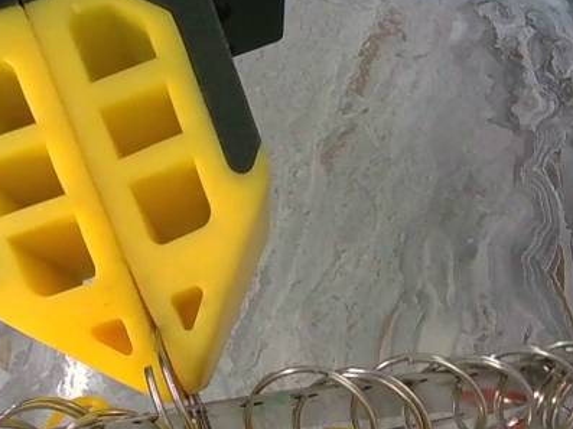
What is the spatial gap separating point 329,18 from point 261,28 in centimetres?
21.5

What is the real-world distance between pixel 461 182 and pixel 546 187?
0.130ft

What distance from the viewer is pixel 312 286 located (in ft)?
0.82

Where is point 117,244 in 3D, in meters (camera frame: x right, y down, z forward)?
(-0.025, 0.005, 0.083)

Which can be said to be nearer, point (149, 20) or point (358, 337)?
point (149, 20)

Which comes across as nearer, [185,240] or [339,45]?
[185,240]

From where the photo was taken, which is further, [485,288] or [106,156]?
[485,288]

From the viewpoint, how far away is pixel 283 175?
281mm

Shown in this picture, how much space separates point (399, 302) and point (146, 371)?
0.579 ft

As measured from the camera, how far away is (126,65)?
90mm

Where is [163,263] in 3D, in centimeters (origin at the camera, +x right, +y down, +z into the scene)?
(-1.8, 0.7, 8.4)

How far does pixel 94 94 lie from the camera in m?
0.08

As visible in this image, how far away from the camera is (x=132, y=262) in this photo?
8.3 centimetres

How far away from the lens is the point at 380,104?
30.4 centimetres

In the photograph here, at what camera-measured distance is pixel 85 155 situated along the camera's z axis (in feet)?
0.27

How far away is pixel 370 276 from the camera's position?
251mm

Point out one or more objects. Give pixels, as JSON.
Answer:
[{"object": "keyring", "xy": [412, 396]}]
